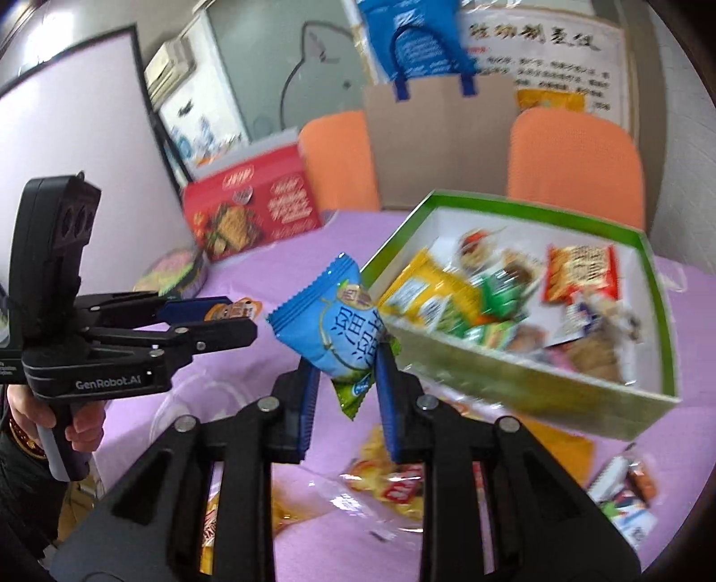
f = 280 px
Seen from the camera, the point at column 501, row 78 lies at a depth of 17.3 in.
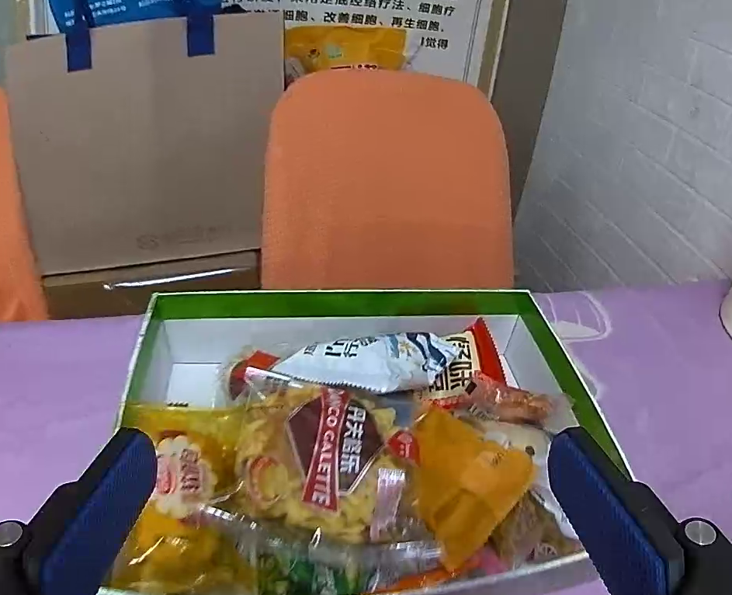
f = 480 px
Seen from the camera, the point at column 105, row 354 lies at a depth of 13.4 in.
